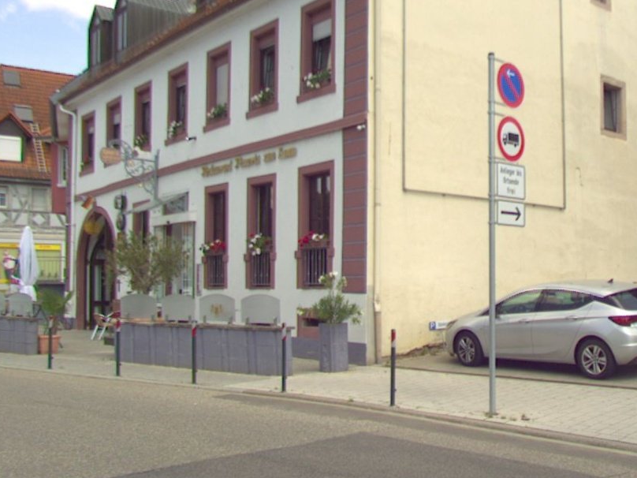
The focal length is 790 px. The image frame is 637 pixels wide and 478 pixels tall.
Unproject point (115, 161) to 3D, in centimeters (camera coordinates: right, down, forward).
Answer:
(-611, -229, 2527)

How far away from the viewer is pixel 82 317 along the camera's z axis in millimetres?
27843

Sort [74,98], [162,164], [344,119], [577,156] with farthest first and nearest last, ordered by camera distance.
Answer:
[74,98] → [162,164] → [577,156] → [344,119]

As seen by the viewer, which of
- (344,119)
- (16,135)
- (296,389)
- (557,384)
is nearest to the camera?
(557,384)

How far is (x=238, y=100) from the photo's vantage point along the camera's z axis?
746 inches

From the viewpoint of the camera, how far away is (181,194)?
21.3m

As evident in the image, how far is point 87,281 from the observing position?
27974 mm

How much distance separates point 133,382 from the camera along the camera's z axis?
12.8 metres

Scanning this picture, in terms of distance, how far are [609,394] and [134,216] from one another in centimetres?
1705

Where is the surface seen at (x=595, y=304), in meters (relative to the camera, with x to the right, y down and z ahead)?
(4.27, 0.97, 11.68)

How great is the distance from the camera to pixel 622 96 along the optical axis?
20.1 meters

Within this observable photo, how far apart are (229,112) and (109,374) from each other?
747cm

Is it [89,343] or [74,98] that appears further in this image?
[74,98]

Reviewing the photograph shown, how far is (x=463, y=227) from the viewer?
16.2 m

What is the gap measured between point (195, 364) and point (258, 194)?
4868 mm

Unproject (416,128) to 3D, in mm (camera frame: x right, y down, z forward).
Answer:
(1964, -2128, 15563)

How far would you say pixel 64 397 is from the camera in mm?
10994

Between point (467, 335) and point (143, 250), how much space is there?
731 centimetres

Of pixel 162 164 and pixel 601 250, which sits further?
pixel 162 164

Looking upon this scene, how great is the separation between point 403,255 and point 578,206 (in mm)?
5864

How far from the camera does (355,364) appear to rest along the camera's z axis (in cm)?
1376

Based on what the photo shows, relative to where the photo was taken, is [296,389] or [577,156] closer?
[296,389]

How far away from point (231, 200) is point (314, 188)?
3072 millimetres
